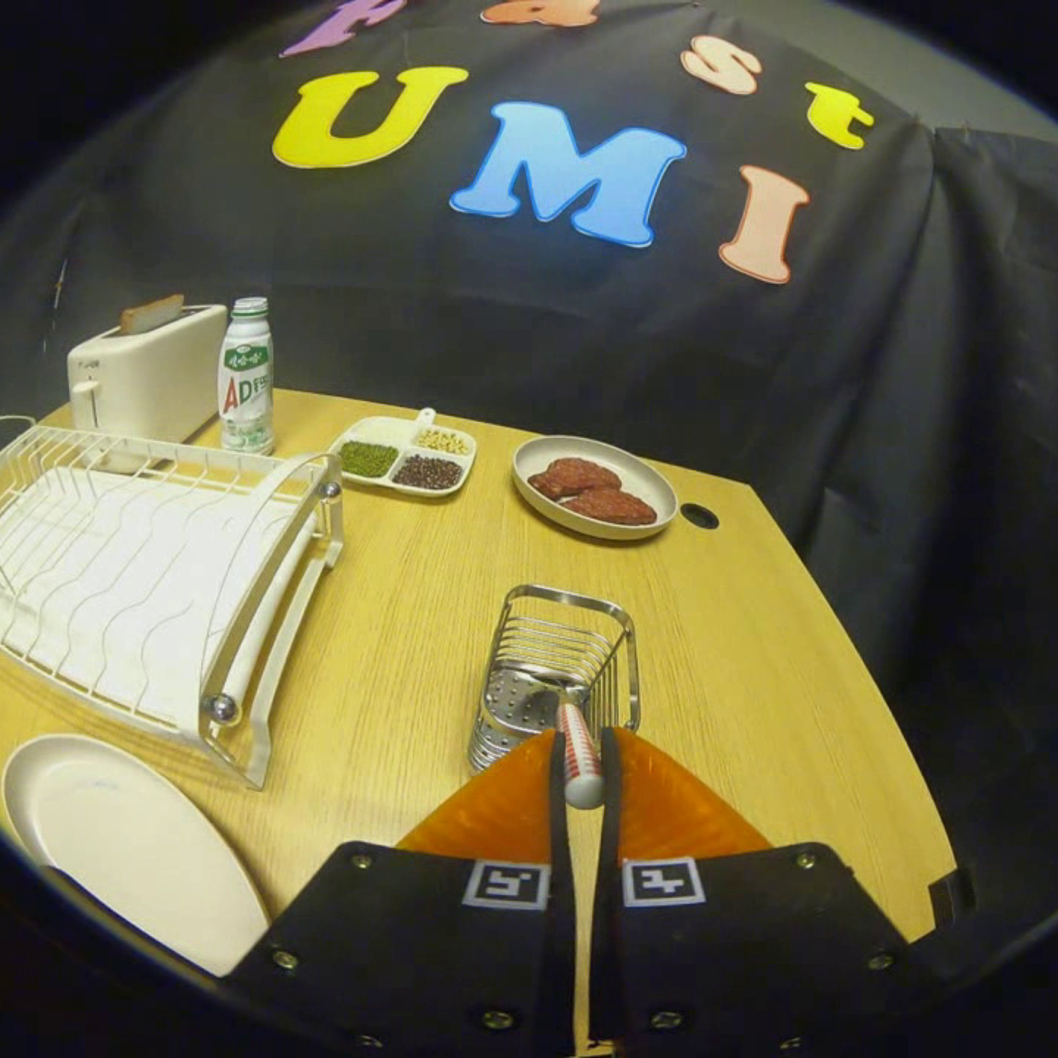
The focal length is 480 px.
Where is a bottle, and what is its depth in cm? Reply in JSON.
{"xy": [249, 332], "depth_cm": 31.9}
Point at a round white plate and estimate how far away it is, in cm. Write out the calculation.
Pixel: (542, 450)
Edges: (513, 461), (674, 515)
Size in the image = sqrt((674 - 513)**2 + (515 - 461)**2) = 170 px
Physical size ~ 19.8 cm
Depth = focal length * physical size / size in the image = 480 * 19.8 / 170 = 55.9 cm
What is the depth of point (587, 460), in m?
0.586
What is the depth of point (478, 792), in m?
0.101
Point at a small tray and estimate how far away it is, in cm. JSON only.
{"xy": [385, 431], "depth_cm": 51.8}
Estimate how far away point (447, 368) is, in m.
0.733
